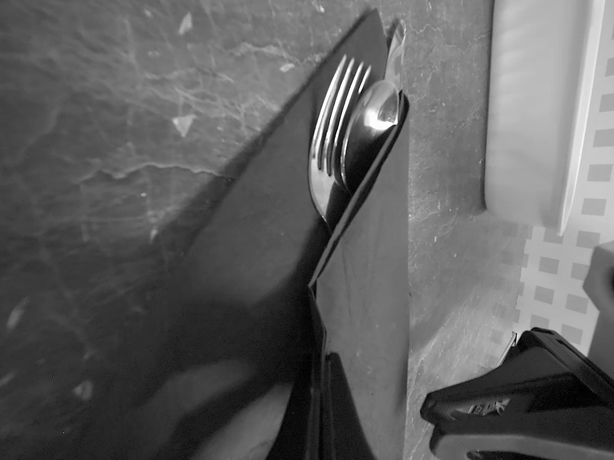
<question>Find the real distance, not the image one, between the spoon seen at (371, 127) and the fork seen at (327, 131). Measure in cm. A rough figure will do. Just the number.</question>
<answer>2</answer>
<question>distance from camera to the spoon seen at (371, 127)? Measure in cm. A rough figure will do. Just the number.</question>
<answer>11</answer>
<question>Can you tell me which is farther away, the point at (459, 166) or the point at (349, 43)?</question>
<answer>point at (459, 166)</answer>
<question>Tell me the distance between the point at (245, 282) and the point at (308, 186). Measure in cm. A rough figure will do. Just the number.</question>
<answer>4</answer>
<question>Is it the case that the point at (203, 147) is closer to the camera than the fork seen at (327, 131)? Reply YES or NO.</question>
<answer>YES</answer>
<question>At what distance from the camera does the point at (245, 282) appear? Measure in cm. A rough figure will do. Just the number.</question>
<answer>9</answer>
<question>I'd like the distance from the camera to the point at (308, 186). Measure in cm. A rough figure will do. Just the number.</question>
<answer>10</answer>
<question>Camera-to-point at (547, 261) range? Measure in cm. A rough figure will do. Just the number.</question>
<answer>52</answer>
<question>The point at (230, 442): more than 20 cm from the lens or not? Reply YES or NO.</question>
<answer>NO</answer>
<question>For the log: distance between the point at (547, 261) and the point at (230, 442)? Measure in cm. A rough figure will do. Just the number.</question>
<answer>68</answer>
